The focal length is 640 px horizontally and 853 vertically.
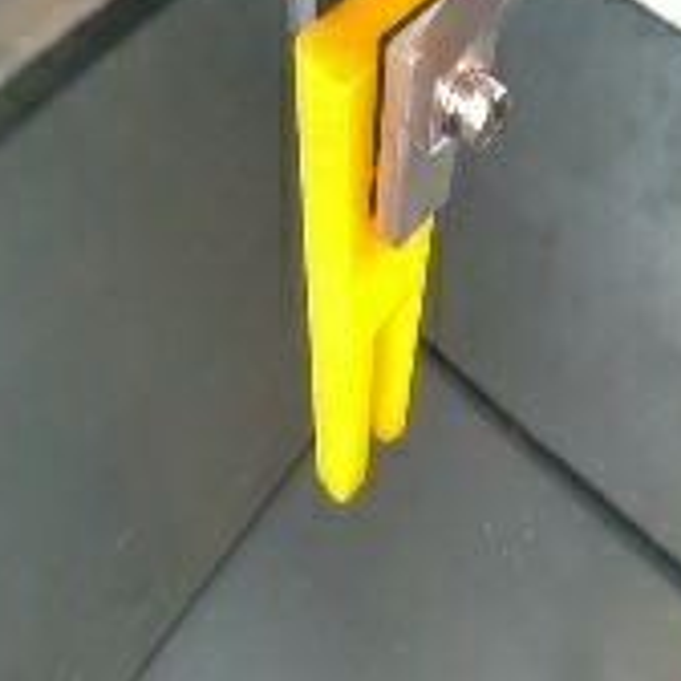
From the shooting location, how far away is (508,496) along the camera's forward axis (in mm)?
401

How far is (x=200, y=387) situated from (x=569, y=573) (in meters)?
0.232

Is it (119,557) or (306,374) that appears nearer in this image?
(119,557)

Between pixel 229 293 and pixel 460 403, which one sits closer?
pixel 229 293

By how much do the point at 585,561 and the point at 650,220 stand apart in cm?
15.6

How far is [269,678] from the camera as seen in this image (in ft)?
1.171

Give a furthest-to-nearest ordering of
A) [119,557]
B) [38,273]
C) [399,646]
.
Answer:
[399,646], [119,557], [38,273]

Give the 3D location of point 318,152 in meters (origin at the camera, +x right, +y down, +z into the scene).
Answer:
(-0.005, -0.030, 0.133)

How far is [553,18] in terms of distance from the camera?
0.379 metres

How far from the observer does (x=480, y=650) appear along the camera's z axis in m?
0.364

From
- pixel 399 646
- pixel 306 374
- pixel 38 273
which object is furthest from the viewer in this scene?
pixel 306 374

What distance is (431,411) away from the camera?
1.396 ft

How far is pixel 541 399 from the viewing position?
1.333 ft

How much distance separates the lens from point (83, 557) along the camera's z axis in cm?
32.9

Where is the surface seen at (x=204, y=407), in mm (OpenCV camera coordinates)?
(-78, 28, 365)

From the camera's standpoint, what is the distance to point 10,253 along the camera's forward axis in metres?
0.301

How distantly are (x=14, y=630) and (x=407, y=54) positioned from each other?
30.2 centimetres

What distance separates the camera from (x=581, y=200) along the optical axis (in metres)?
0.385

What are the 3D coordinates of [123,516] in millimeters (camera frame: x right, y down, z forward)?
(-116, 70, 341)

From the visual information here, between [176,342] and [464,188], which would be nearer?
[176,342]

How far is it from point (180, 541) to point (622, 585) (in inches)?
10.14

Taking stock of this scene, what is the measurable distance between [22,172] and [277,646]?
23.3 centimetres
